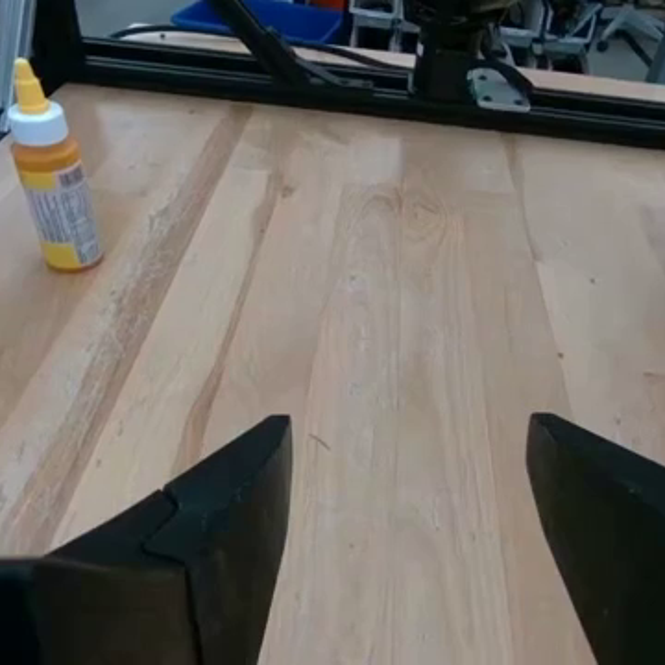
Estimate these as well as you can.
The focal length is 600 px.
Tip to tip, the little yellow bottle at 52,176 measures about 11.7 centimeters.
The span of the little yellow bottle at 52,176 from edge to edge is 3.5 centimeters.
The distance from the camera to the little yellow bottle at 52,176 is 32.3 centimeters.
